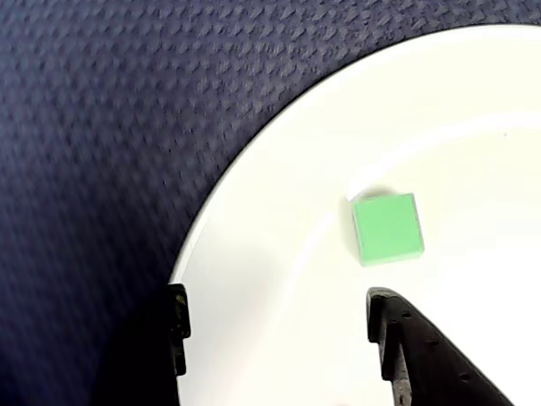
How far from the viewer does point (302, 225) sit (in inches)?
6.98

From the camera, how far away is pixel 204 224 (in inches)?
6.45

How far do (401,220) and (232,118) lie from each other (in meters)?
0.07

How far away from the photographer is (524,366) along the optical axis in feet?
0.53

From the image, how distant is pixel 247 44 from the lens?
0.581 feet

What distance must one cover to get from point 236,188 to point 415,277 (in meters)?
0.07

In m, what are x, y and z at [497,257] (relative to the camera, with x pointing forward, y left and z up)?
(0.167, -0.085, -0.020)

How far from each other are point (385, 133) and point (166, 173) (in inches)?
3.19

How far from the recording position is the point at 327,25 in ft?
0.57

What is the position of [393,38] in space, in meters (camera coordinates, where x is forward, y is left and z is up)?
(0.168, -0.045, 0.061)

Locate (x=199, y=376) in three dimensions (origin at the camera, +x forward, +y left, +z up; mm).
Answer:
(165, 26, -62)

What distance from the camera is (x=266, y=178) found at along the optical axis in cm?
16.8

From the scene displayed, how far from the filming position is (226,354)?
170mm

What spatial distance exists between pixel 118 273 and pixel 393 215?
4.06 inches

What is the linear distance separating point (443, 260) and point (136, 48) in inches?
5.67

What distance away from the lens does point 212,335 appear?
168 mm

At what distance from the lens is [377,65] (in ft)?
0.53

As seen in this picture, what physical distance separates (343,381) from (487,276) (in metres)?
0.07
